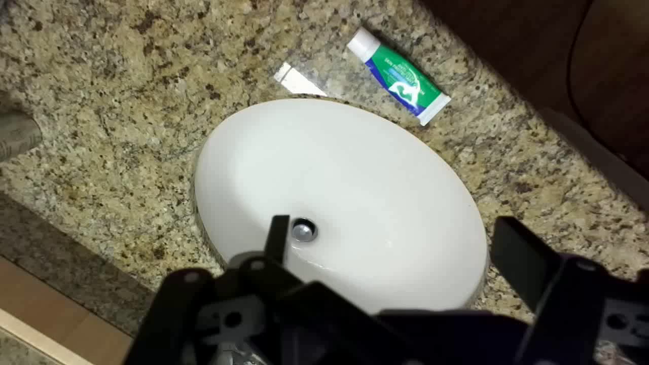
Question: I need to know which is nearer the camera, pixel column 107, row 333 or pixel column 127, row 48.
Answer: Pixel column 127, row 48.

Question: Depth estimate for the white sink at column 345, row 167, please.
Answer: 46.7 cm.

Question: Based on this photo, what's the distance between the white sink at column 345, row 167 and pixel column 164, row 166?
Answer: 25.8 cm.

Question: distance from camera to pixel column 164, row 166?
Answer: 52.3 cm.

